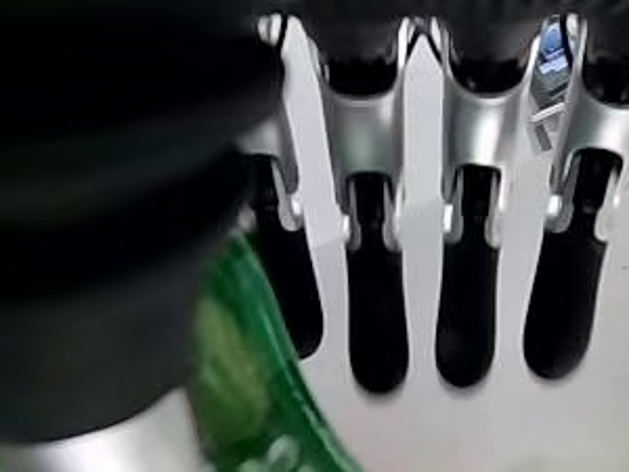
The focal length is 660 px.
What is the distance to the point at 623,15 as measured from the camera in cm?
8.4

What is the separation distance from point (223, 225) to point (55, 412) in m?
0.024

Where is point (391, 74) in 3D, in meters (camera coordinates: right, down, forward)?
(0.015, -0.030, 0.133)

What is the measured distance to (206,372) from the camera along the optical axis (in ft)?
0.300

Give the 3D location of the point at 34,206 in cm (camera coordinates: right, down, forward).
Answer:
(-2.1, -0.2, 5.5)

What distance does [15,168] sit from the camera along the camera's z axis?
0.054 m

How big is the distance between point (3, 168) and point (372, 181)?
0.321 ft

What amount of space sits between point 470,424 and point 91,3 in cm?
15.3

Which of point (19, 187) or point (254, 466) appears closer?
point (19, 187)

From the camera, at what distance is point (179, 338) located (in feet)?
0.224

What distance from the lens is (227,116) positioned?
6.0cm

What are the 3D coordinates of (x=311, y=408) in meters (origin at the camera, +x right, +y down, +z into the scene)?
(-0.001, 0.028, 0.106)

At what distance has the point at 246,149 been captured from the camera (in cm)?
14.1

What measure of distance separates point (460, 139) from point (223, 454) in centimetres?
7.9

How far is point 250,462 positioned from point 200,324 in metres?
0.031

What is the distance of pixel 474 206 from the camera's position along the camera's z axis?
0.467 feet

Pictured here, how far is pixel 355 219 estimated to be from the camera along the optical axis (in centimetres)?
14.9

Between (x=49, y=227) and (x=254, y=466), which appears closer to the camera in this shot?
(x=49, y=227)

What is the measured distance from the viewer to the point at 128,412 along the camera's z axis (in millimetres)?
69
